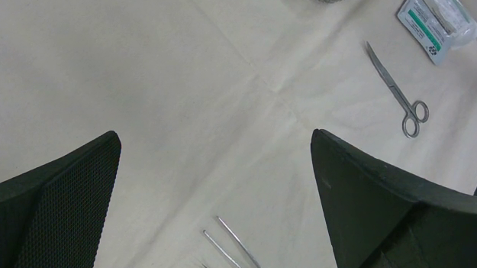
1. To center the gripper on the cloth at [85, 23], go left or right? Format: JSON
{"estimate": "left"}
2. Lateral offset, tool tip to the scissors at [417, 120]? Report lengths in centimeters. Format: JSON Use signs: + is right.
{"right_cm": 25.3}
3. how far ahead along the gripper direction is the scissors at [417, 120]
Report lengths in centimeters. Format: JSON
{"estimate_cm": 15.9}
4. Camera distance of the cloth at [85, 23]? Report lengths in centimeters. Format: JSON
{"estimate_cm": 26.7}
